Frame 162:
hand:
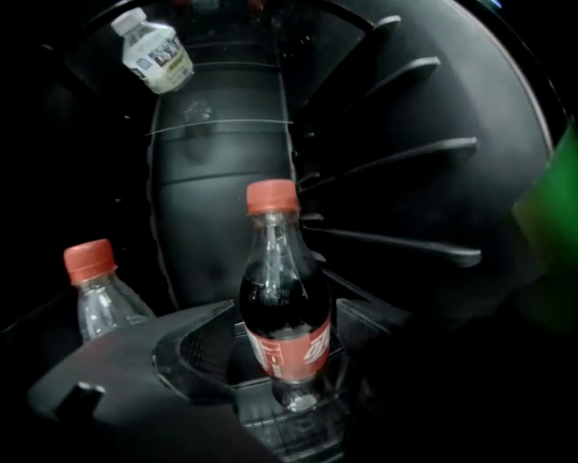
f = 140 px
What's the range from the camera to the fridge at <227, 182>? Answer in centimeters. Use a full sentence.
Looking through the camera, the fridge at <227, 182> is about 24.1 centimeters away.

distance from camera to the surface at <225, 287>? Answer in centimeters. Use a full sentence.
The distance from the camera to the surface at <225, 287> comes out to 25.5 centimeters.

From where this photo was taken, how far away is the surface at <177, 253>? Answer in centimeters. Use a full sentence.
The image puts the surface at <177, 253> at a depth of 22.0 centimeters.

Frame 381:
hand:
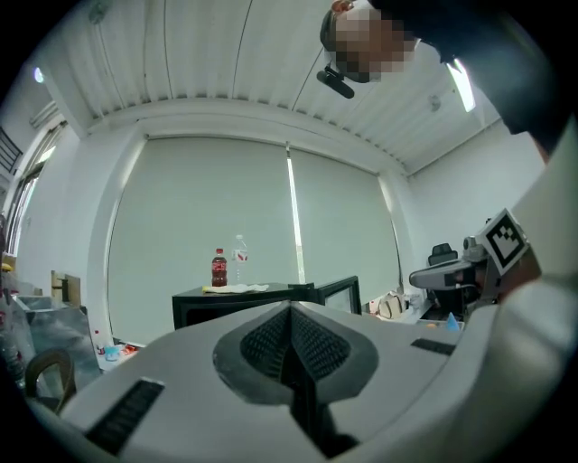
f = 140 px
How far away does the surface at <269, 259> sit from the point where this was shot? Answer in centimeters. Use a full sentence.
The surface at <269, 259> has a depth from the camera of 118.6 centimeters.

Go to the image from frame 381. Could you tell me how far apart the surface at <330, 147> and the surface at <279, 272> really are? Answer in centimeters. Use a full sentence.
Taking depth into account, the surface at <330, 147> and the surface at <279, 272> are 186.3 centimeters apart.

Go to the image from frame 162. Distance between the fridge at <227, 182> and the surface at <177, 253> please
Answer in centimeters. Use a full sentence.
A straight line from the fridge at <227, 182> to the surface at <177, 253> would be 17.1 centimeters long.

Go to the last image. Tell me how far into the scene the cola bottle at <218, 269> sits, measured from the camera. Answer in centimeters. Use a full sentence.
The cola bottle at <218, 269> is at a depth of 50.6 centimeters.

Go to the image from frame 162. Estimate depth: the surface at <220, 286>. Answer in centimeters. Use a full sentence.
The z-distance from the camera to the surface at <220, 286> is 25.2 centimeters.

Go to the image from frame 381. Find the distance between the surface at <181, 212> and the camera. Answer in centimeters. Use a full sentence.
The distance from the camera to the surface at <181, 212> comes out to 100.8 centimeters.

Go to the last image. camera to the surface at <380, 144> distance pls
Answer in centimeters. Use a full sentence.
The surface at <380, 144> has a depth from the camera of 201.5 centimeters.

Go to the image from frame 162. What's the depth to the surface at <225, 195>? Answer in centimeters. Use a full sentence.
The surface at <225, 195> is at a depth of 24.3 centimeters.

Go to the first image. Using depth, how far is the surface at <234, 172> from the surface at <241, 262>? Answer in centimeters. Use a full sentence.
Going straight from the surface at <234, 172> to the surface at <241, 262> covers 18.1 centimeters.

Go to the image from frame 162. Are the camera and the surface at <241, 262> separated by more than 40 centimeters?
no

